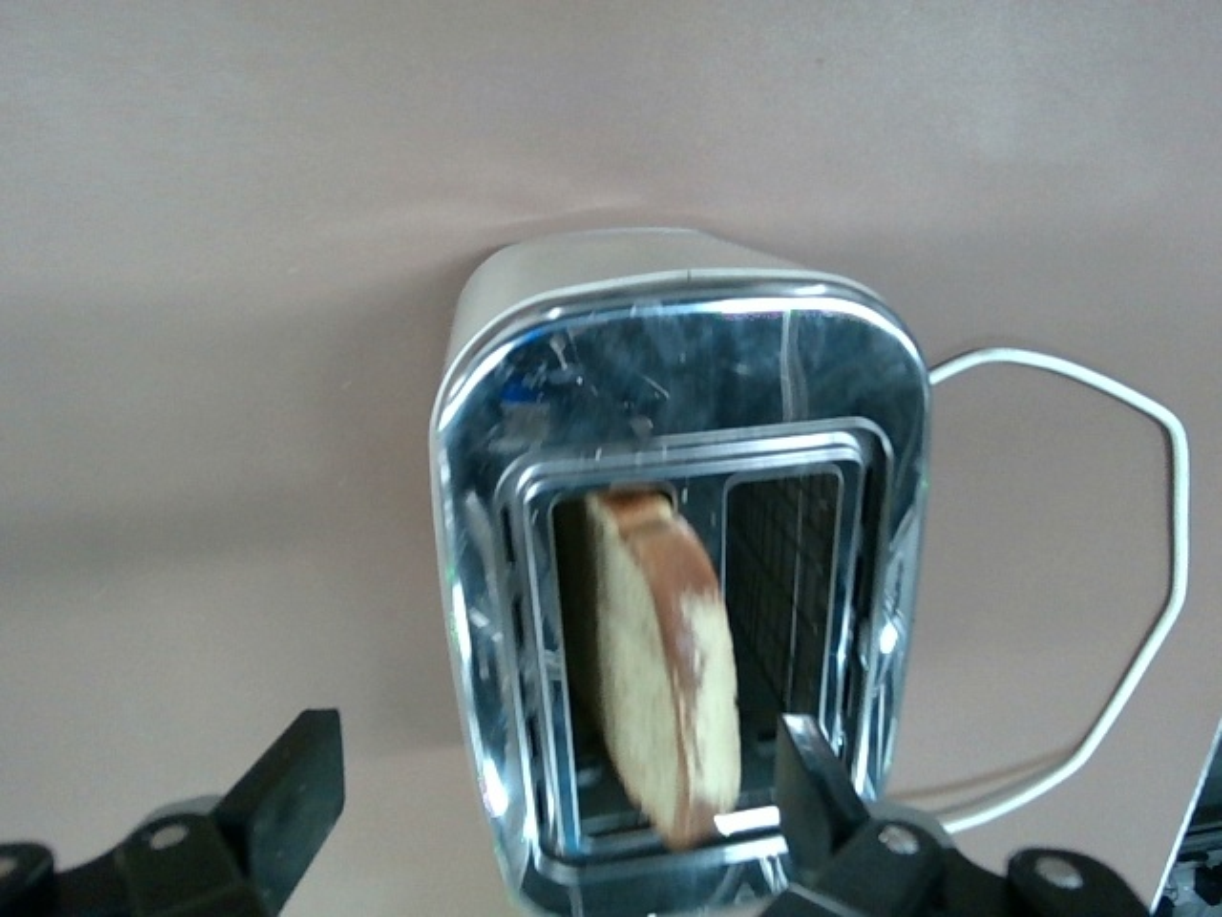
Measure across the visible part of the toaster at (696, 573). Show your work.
Physical span ≈ 15.4 cm
Endpoints: (440, 573), (915, 573)
Span in the image = 915 − 440 = 475 px
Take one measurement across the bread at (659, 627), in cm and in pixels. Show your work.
Physical span ≈ 10.7 cm
Endpoints: (653, 493), (671, 847)
Span in the image = √((671 − 653)² + (847 − 493)²) = 354 px
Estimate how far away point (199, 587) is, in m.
0.39
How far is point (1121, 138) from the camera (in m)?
0.39
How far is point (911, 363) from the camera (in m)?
0.22
